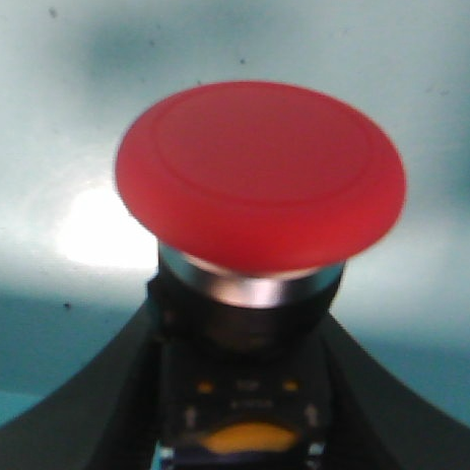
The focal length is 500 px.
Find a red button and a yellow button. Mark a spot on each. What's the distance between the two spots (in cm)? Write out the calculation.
Red button: at (255, 176), depth ≈ 7.1 cm
Yellow button: at (244, 437), depth ≈ 7.7 cm
Difference in the image plane ≈ 4.0 cm
Depth difference = 7.7 − 7.1 = 0.6 cm
Straight-line distance = √(difference in the image plane² + depth difference²) = √(4.0² + 0.6²) = 4.0 cm
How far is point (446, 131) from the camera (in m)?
0.140
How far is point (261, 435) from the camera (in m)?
0.078
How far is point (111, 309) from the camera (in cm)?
16.5
